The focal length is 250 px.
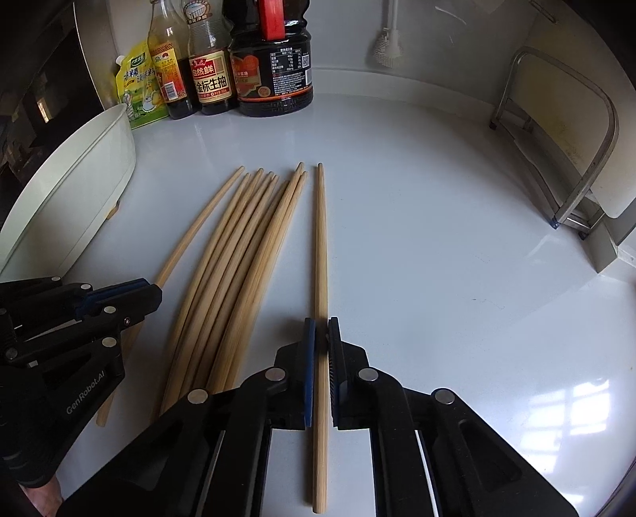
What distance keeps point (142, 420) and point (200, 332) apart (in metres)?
0.07

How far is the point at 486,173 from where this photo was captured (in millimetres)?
202

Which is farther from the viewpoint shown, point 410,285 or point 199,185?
point 199,185

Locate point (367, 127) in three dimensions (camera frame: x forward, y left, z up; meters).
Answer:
(0.235, -0.054, 0.160)

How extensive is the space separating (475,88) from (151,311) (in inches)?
18.41

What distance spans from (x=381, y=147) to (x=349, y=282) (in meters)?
0.15

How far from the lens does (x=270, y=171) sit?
0.20 meters

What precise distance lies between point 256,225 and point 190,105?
29.3cm

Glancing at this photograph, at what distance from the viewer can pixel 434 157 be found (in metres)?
0.21

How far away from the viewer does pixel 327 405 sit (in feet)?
0.36

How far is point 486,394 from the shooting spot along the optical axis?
105 mm

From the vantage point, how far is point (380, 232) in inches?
6.34

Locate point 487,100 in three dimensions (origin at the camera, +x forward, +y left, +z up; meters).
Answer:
(0.242, -0.264, 0.266)

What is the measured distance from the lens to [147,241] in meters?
0.16

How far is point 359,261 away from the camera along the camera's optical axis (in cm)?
15.0

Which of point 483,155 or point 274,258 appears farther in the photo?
point 483,155

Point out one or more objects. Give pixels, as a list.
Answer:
- white brush [388,44]
- white container [80,191]
